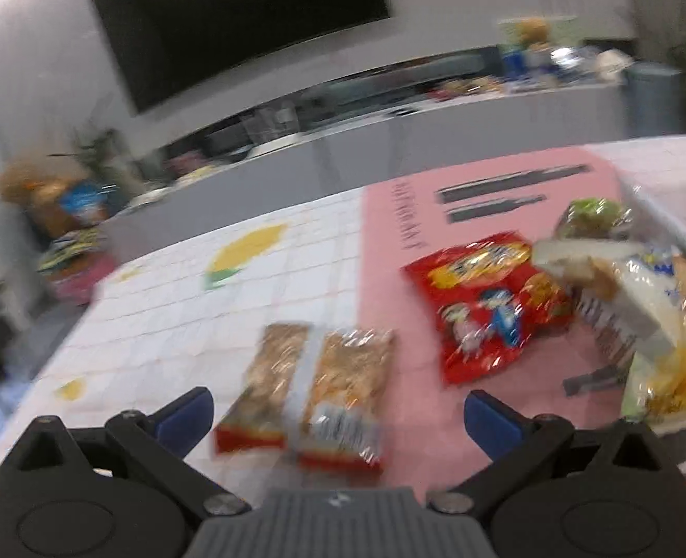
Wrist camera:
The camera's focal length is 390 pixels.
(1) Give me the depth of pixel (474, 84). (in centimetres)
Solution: 139.2
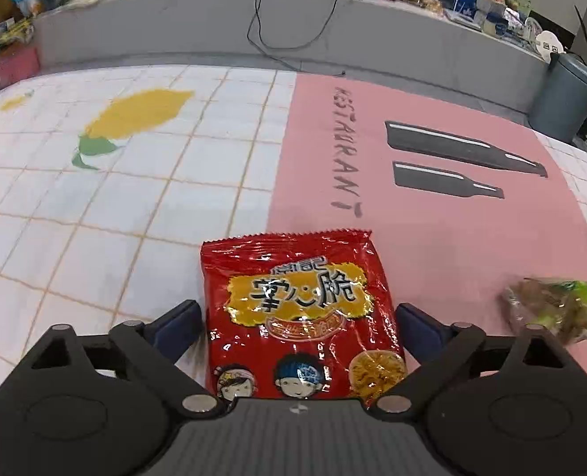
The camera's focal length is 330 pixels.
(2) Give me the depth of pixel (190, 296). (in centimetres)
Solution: 16.2
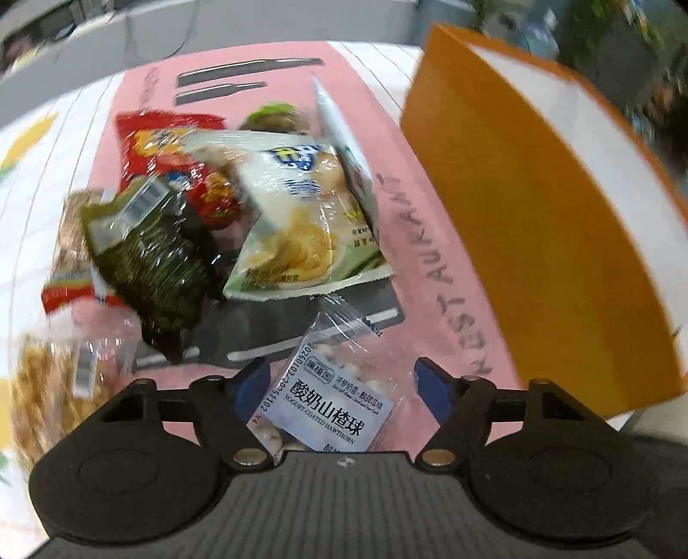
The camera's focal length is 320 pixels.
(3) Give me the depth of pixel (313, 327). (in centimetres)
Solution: 16.8
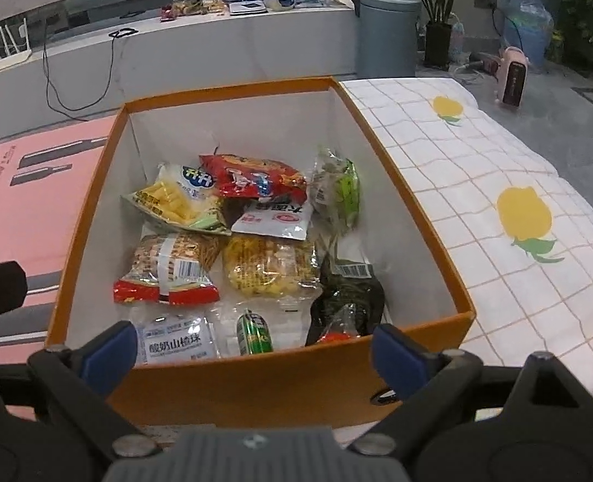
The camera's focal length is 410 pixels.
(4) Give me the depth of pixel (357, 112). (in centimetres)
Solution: 32.2
